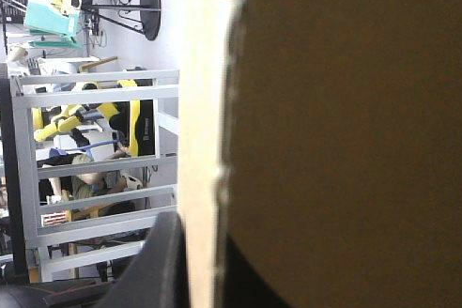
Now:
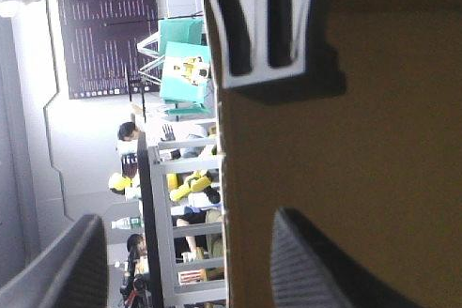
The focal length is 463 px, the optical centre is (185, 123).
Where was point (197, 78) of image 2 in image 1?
[68, 8]
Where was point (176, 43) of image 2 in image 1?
out of view
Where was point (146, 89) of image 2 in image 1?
[8, 20]
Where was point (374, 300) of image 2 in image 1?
on the gripper
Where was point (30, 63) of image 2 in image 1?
out of view
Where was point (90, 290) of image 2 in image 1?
on the gripper
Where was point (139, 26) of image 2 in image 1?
out of view
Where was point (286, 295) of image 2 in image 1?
on the gripper
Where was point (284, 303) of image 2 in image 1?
on the gripper
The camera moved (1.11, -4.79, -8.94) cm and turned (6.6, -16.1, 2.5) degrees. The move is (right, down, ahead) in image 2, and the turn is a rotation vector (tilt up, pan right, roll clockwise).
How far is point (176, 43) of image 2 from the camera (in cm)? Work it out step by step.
In image 1: out of view, so can't triangulate
Depth ≈ 358.5 cm
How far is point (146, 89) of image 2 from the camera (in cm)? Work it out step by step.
In image 1: (8, 20)
Lens distortion: small
Without the rotation = (8, 20) rotated by (-6.6, 16.1, -2.5) degrees = (145, 84)
Shift in y = 84 − 89 = -5 px, too small to triangulate
Depth ≈ 477.8 cm
